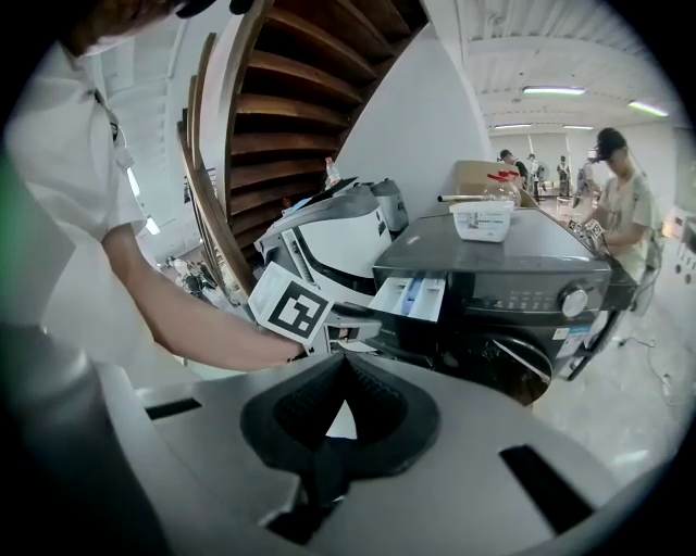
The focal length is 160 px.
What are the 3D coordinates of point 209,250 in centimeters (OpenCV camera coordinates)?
(-199.6, -36.2, 193.1)

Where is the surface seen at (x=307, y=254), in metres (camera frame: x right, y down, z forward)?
(-0.186, -0.094, 0.724)

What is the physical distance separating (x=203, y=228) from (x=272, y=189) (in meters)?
1.061

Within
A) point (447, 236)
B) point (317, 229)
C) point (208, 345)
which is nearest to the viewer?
point (208, 345)

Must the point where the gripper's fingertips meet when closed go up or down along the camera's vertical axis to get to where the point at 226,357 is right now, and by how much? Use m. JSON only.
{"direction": "down", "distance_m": 0.042}

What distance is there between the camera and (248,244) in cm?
156.4

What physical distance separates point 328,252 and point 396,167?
1.317 m

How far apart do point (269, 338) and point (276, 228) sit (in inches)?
27.19

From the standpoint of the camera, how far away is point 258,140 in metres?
0.885

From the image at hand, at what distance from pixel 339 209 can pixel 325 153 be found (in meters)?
1.424

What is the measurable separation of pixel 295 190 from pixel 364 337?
73.62 inches

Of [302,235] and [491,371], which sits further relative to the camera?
[302,235]

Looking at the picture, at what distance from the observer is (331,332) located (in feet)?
0.686

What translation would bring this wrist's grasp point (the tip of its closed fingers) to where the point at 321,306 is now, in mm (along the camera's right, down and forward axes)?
(-24, -18, 76)

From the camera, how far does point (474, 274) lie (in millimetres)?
286

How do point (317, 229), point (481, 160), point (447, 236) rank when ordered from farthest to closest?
point (481, 160) > point (317, 229) > point (447, 236)

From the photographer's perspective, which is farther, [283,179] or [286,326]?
[283,179]

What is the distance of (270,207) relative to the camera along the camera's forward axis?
1.613 metres

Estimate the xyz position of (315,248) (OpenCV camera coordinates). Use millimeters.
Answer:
(-141, -118, 696)

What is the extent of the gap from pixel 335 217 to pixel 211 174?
1.339m

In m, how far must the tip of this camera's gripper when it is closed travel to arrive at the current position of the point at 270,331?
0.110

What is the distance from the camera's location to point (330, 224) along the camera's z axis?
2.079 ft

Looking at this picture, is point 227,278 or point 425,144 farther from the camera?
point 227,278

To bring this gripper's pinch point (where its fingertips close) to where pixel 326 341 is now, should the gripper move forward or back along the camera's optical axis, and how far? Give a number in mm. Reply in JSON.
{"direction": "forward", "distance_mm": 87}

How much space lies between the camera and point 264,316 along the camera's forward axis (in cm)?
15.4

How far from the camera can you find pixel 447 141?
107.8cm

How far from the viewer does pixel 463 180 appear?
110.1 cm
